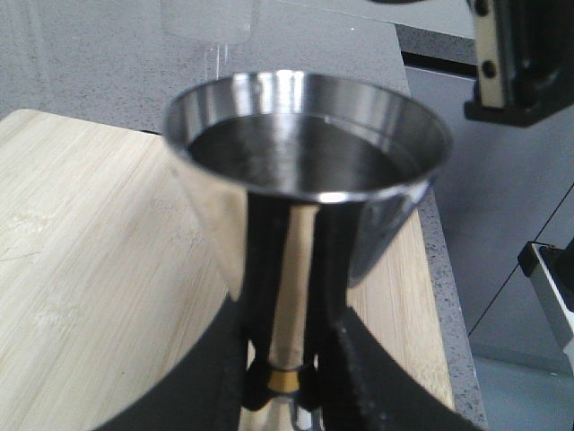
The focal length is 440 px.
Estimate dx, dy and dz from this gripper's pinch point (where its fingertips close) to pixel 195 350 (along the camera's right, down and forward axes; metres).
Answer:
(-0.017, -0.005, -0.034)

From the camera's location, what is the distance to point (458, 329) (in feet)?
0.77

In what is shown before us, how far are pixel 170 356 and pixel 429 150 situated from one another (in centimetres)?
13.7

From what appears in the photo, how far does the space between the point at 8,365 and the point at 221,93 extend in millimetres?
139

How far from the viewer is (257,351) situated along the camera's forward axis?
0.08 metres

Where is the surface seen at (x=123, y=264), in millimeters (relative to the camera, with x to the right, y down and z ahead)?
(-78, 32, 211)

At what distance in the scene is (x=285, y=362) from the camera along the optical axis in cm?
9.1

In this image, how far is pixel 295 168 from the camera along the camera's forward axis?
10.5cm

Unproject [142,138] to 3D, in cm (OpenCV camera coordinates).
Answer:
(-9.7, -3.9, 29.7)

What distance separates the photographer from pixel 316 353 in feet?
0.28

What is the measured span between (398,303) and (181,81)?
0.30 m

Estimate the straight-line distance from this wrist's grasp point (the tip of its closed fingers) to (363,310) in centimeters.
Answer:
10.5

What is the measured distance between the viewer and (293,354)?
0.294ft

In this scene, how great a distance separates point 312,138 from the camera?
10.7 centimetres

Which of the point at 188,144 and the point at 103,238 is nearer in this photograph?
the point at 188,144

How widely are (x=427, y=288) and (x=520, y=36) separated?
15.5cm

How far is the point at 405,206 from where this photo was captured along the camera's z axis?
7.3cm

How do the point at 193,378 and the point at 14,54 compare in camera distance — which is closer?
the point at 193,378

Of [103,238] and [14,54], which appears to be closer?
[103,238]

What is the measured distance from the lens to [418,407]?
0.224ft

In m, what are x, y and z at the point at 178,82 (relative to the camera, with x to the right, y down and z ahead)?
(-0.102, -0.107, 0.413)

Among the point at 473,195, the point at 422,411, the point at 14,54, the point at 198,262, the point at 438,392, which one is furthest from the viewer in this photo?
the point at 473,195

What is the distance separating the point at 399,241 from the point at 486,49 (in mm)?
163

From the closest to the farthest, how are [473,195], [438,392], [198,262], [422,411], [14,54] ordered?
[422,411] → [438,392] → [198,262] → [14,54] → [473,195]

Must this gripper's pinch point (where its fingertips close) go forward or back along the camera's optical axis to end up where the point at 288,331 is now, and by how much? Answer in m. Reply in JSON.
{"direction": "back", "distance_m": 0.030}

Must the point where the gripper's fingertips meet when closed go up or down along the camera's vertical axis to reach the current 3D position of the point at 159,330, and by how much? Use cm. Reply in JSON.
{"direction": "down", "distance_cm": 2.3}
